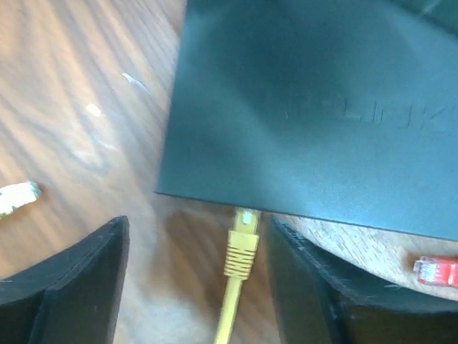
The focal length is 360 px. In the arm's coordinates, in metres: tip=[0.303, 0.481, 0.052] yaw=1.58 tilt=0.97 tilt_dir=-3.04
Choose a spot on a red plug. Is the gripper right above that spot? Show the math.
Red plug: at (448, 272)
Spot straight below the gripper: (204, 222)
Error right in the image ≈ 0.110 m
Error up in the image ≈ -0.021 m
Image right, in the arm's axes = (cos(yaw), sin(yaw)) = (cos(1.58), sin(1.58)) = (-0.009, 1.000)
Image up, in the arm's axes = (-sin(yaw), cos(yaw)) = (-1.000, -0.009)
Move = error right × image right + error up × image up = 0.110 × (-0.009, 1.000) + (-0.021) × (-1.000, -0.009) = (0.020, 0.110) m
New position = tip + move = (0.303, 0.481) + (0.020, 0.110) = (0.323, 0.591) m
Length of the move = √(0.020² + 0.110²) = 0.112 m
Lined up (within 0.02 m)? 0.112 ≥ 0.02, so no
